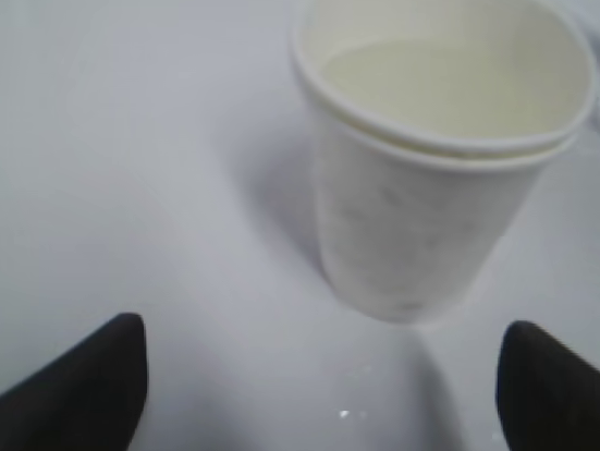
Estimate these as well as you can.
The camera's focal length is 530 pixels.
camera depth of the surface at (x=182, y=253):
19 centimeters
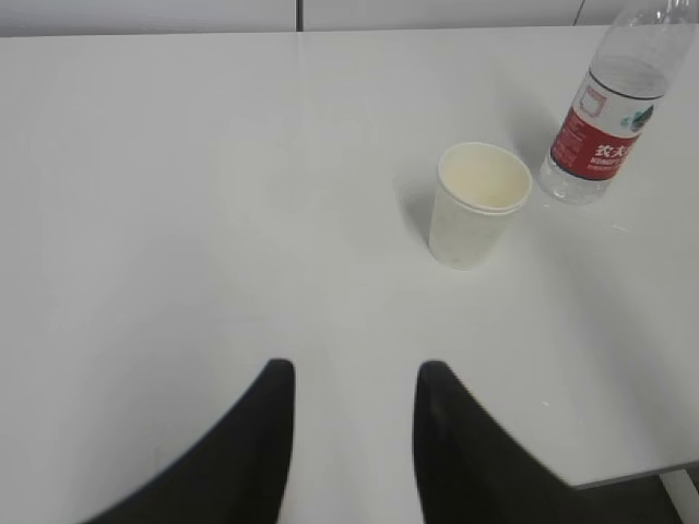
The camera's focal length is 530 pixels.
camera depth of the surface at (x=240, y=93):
59 centimeters
